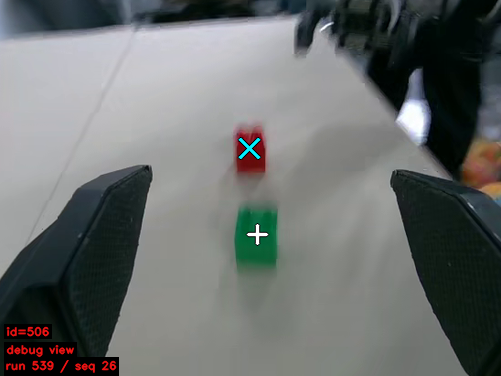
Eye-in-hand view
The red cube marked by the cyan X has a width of 2.9 cm.
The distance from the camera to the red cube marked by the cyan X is 34.8 cm.
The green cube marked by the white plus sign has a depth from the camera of 26.2 cm.
